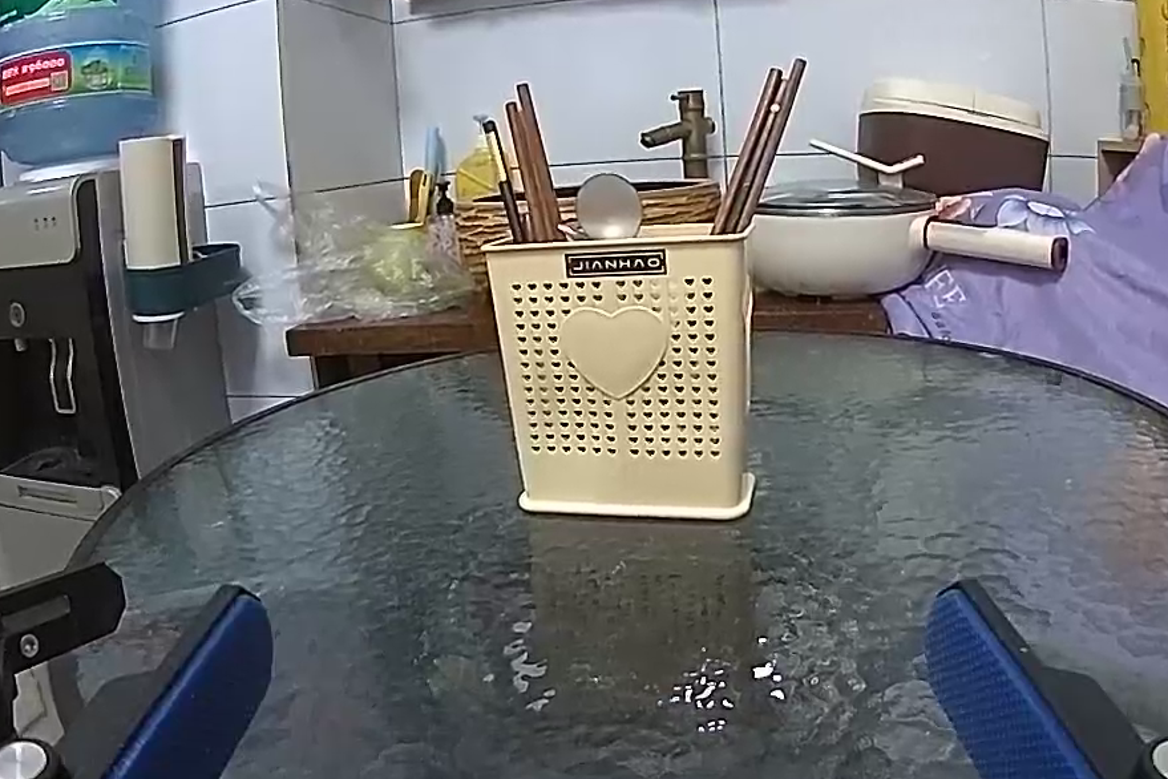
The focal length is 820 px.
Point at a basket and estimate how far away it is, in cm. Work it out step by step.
Position in the image: (621, 342)
Opposite edges: (614, 241), (640, 516)
Apparent span = √((640 - 614)² + (516 - 241)²) = 276 px
Physical span ≈ 15.4 cm
Depth = focal length × physical span / apparent span = 820 × 15.4 / 276 = 45.8 cm
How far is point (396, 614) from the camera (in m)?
0.368
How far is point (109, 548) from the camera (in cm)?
43.9
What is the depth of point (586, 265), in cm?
42.2
